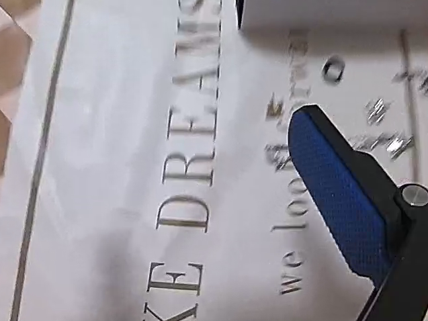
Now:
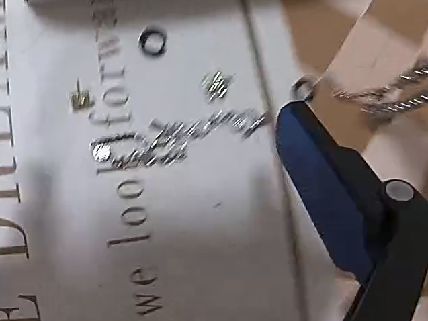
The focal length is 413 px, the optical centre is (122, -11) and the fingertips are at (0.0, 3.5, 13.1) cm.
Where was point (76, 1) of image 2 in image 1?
[278, 31]
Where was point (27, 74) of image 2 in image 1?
[233, 84]
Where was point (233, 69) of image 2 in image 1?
[390, 99]
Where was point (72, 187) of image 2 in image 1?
[254, 178]
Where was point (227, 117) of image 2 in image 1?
[381, 137]
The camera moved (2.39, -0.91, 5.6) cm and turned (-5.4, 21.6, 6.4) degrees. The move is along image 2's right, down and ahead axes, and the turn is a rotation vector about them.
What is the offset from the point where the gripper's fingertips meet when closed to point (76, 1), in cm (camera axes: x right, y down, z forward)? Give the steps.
Same point in image 1: (278, 31)
Lens distortion: too large to triangulate
Estimated depth ≈ 20.8 cm
Right of the camera = (x - centre x) × depth / focal length = (76 - 122) × 20.8 / 413 = -2.3 cm
Down from the camera = (y - centre y) × depth / focal length = (1 - (-11)) × 20.8 / 413 = 0.6 cm
Offset = (right, down, depth) - fingertips = (-2.3, 0.6, 20.8) - (0.0, 3.5, 13.1) = (-2.3, -2.9, 7.7) cm
Would the fingertips close on that exact spot? no
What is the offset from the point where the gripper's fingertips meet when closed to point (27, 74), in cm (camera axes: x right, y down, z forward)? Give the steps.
Same point in image 1: (233, 84)
Lens distortion: too large to triangulate
Estimated depth ≈ 18.9 cm
Right of the camera ≈ -4.5 cm
Down from the camera ≈ 4.0 cm
Offset = (right, down, depth) - fingertips = (-4.5, 4.0, 18.9) - (0.0, 3.5, 13.1) = (-4.5, 0.5, 5.8) cm
Would the fingertips close on that exact spot? no
